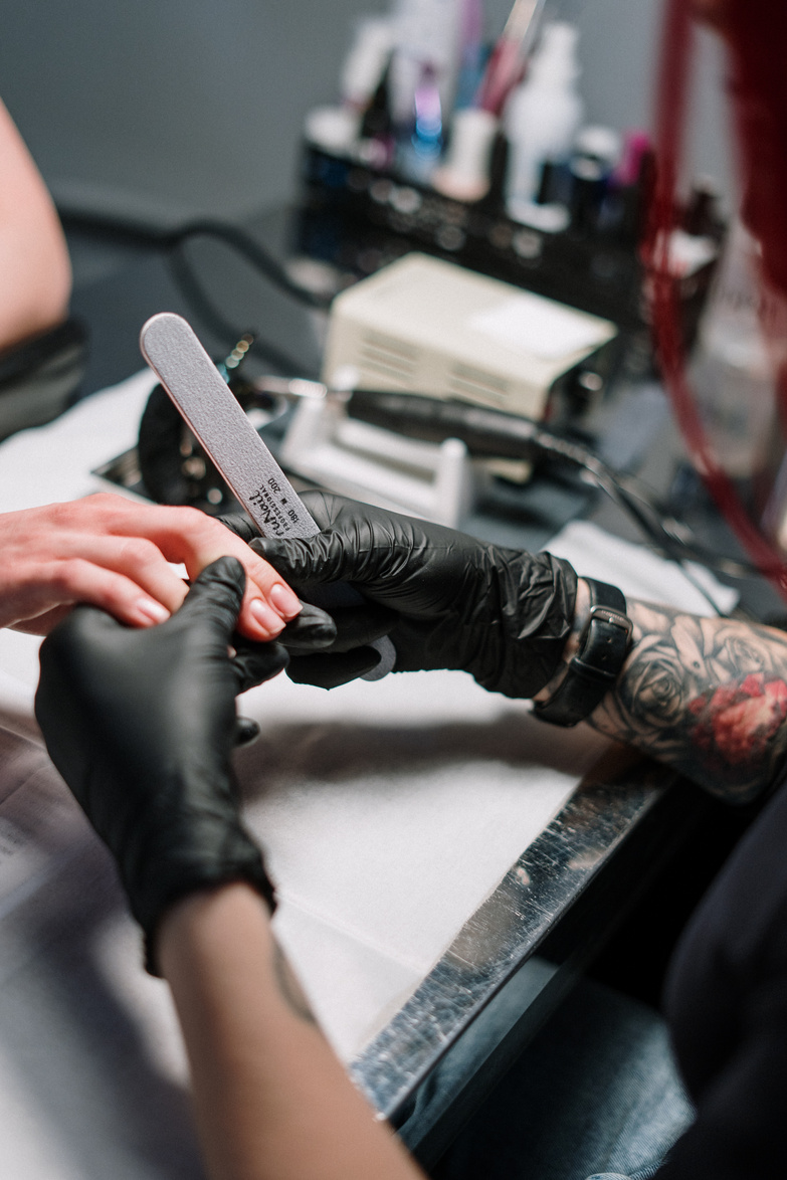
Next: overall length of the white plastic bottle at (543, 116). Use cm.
14.1 cm
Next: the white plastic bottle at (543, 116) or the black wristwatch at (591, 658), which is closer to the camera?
The black wristwatch
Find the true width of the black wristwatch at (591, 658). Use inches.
0.8 in
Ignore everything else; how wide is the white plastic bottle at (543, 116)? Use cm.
5.1 cm
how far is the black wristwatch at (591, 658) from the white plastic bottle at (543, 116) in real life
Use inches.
18.2 in
